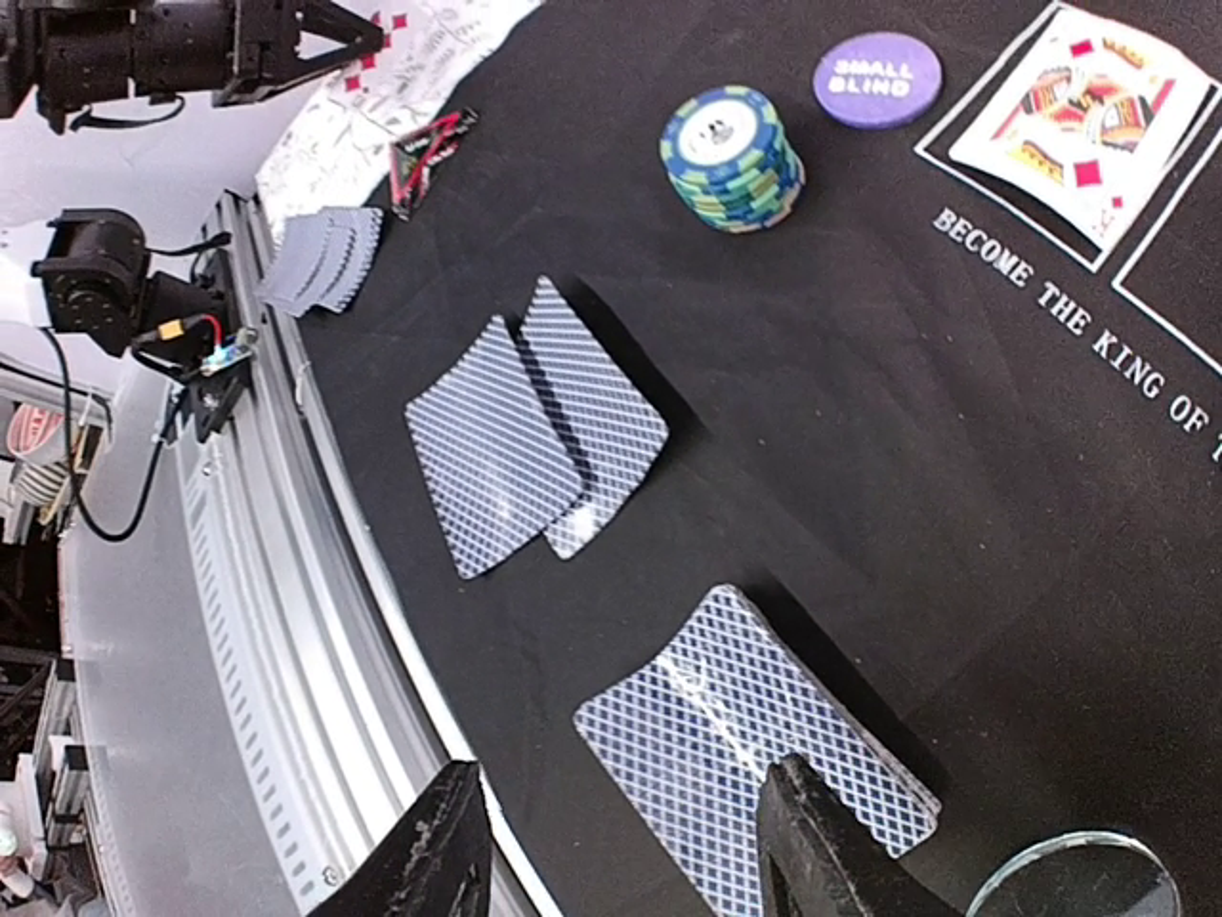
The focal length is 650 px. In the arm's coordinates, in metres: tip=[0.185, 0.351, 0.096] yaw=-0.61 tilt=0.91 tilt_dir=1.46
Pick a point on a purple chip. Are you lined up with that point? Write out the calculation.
Purple chip: at (881, 77)
Going straight down, the gripper lands at: (771, 735)
Error right in the picture ≈ 0.064 m
Error up in the picture ≈ 0.203 m
Picture right, in the arm's axes = (cos(yaw), sin(yaw)) = (cos(-0.61), sin(-0.61)) = (0.820, -0.573)
Picture up, in the arm's axes = (-sin(yaw), cos(yaw)) = (0.573, 0.820)
Move = error right × picture right + error up × picture up = 0.064 × (0.820, -0.573) + 0.203 × (0.573, 0.820) = (0.169, 0.130) m
Target = tip + move = (0.185, 0.351) + (0.169, 0.130) = (0.354, 0.481) m
Distance to move = √(0.169² + 0.130²) = 0.213 m
Lined up (within 0.02 m)? 0.213 ≥ 0.02, so no
